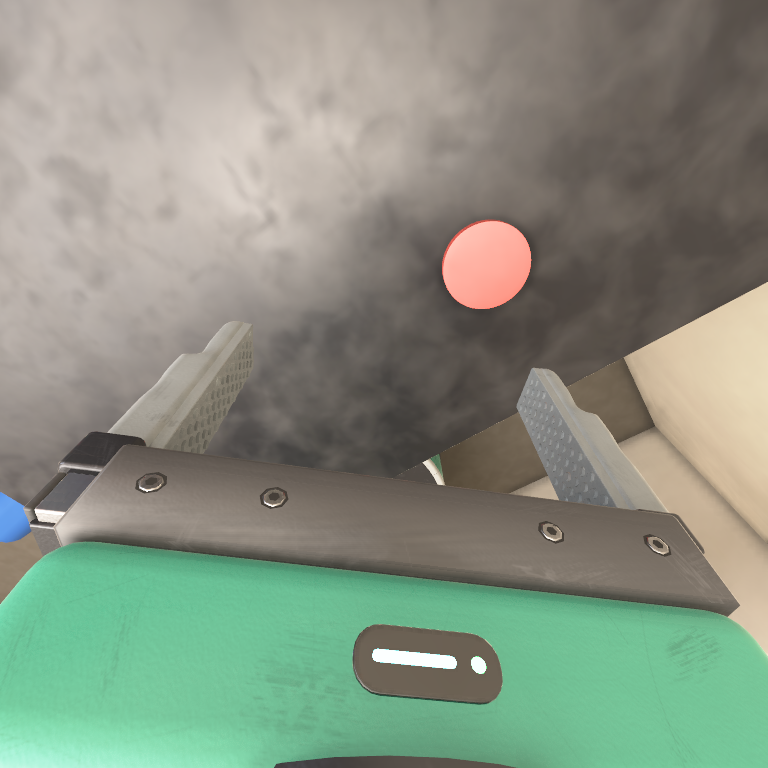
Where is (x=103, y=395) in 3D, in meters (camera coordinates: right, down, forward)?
(-0.245, 0.010, 0.353)

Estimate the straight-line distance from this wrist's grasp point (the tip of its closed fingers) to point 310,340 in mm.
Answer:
175

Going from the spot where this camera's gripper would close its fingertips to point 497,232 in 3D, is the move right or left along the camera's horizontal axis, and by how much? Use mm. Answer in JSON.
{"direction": "right", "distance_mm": 74}

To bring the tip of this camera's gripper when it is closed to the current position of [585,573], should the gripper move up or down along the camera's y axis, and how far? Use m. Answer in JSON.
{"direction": "down", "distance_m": 0.039}

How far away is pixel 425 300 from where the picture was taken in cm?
30.8

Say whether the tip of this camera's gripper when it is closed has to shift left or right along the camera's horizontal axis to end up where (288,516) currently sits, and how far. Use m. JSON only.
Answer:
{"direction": "left", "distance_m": 0.019}

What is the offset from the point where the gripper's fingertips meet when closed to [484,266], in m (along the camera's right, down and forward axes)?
(0.068, -0.076, 0.122)

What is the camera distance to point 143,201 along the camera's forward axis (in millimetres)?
273

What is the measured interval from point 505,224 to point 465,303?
59 millimetres

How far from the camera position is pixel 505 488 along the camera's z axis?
1.439m

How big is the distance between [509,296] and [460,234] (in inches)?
2.33

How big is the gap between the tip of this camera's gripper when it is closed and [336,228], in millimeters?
159

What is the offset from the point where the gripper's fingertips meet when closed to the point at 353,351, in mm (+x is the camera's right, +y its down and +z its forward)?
(-28, -20, 166)

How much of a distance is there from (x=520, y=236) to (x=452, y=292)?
58mm

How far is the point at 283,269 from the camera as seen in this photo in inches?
11.66

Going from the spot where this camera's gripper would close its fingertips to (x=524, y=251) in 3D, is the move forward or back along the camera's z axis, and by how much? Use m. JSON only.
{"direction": "forward", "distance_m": 0.117}

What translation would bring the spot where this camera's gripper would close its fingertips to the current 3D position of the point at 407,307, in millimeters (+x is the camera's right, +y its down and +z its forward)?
(15, -52, 146)

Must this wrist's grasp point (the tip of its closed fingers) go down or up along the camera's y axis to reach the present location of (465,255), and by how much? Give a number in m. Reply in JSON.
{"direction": "up", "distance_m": 0.083}

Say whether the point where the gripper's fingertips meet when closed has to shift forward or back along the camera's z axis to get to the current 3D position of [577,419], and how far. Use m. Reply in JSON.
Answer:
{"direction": "back", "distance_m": 0.032}

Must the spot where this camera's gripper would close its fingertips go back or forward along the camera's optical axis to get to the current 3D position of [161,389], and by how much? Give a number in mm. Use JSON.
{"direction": "back", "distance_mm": 53}
